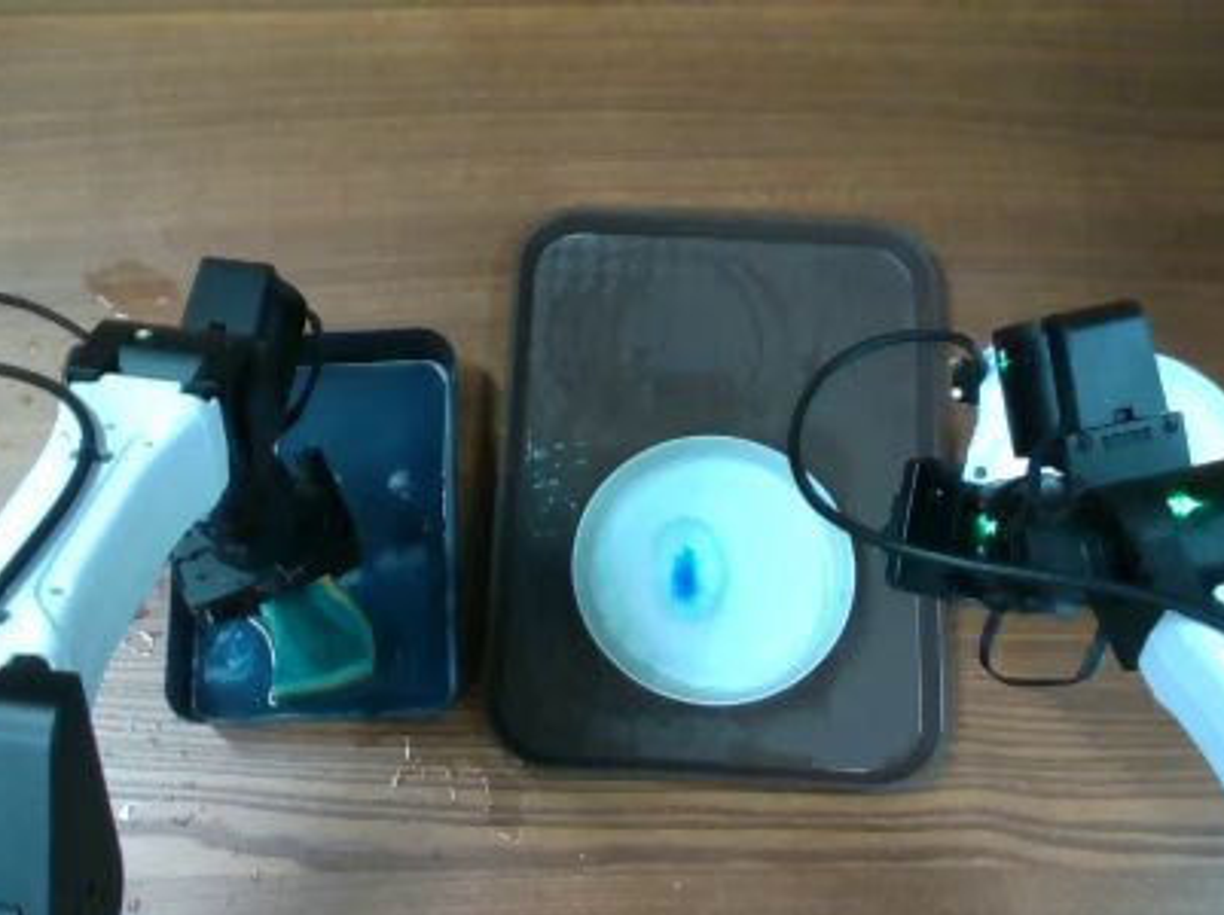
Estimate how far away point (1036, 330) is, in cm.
59.2
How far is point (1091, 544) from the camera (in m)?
0.528
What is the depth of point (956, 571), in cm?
69.0
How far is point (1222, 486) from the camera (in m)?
0.522
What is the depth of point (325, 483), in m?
0.791
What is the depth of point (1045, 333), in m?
0.589
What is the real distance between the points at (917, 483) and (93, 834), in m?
0.415
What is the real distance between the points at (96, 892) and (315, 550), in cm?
31.8
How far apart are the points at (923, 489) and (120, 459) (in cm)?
37.7
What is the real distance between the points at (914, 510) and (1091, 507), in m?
0.145
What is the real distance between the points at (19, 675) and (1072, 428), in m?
0.420
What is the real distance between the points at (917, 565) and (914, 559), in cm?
0.3
